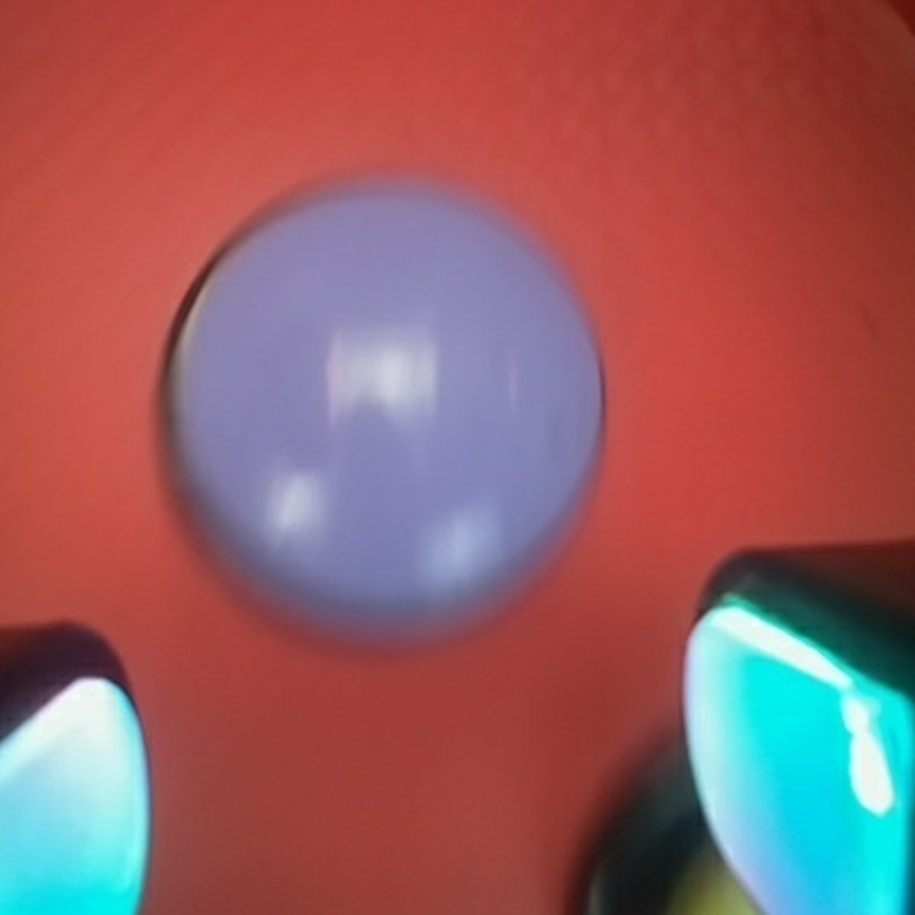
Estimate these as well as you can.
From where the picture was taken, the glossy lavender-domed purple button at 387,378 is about 12.5 cm away.
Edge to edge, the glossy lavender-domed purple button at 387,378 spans 7.4 cm.
